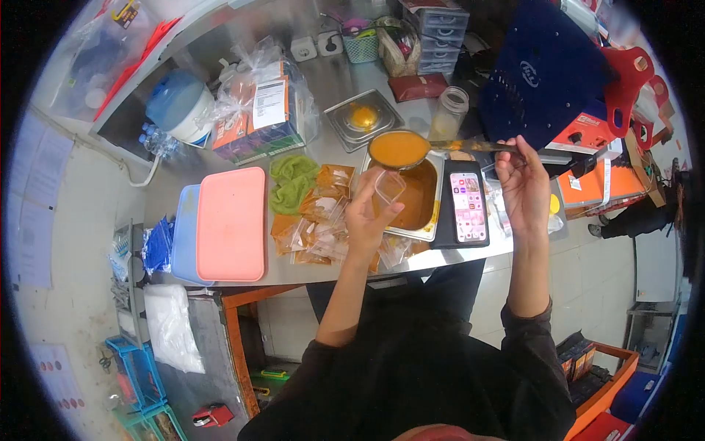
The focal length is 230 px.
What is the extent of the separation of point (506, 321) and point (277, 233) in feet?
1.740

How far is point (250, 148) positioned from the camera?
1.668ft

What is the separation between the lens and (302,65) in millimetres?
679

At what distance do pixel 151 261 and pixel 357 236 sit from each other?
0.765 meters

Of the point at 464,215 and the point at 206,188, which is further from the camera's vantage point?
the point at 206,188

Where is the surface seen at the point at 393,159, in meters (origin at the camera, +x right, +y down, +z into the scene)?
(0.038, -0.062, 0.200)

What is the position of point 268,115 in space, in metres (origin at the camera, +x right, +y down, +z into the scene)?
(-0.194, -0.254, 0.449)

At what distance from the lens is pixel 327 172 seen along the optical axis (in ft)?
1.757

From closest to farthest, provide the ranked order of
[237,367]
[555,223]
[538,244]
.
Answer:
1. [538,244]
2. [555,223]
3. [237,367]

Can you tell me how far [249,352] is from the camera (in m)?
1.079

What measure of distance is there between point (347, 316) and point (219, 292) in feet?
1.392

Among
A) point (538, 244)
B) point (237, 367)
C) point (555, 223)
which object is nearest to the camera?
point (538, 244)

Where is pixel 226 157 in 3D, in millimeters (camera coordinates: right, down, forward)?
(-341, -187, 520)

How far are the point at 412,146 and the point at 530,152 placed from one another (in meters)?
0.161

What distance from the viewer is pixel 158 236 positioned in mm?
564

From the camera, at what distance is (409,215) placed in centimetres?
51.2

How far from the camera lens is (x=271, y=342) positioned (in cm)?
129.7

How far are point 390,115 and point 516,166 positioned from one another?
0.403m

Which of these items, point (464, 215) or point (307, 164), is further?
point (307, 164)

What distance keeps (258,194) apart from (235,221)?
9.5 cm

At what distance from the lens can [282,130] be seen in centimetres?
47.4

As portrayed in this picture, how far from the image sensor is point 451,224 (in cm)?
46.9

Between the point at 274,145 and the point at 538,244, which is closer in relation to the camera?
the point at 538,244
